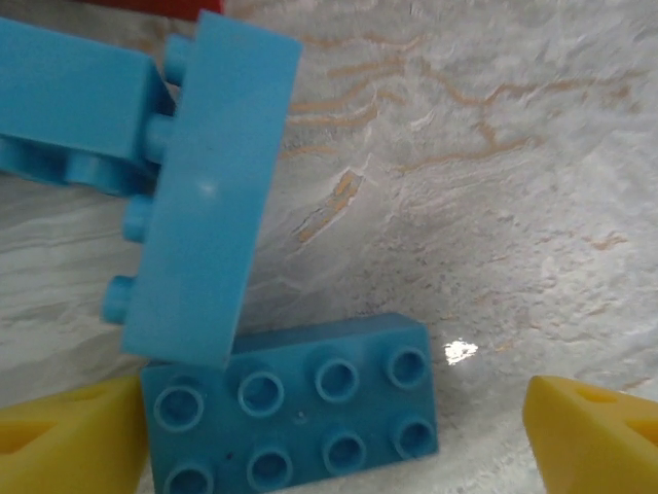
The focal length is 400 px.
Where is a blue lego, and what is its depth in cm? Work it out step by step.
Location: (321, 401)
Opposite edges: (148, 430), (433, 386)
Size in pixels = sqrt((433 - 148)^2 + (430 - 386)^2) = 288 px
Real size ≈ 6.1 cm
Distance from the camera = focal length * real size / size in pixels = 400 * 6.1 / 288 = 8.5 cm
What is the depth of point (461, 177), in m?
0.117
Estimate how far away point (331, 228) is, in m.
0.109
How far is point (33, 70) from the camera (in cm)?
6.7
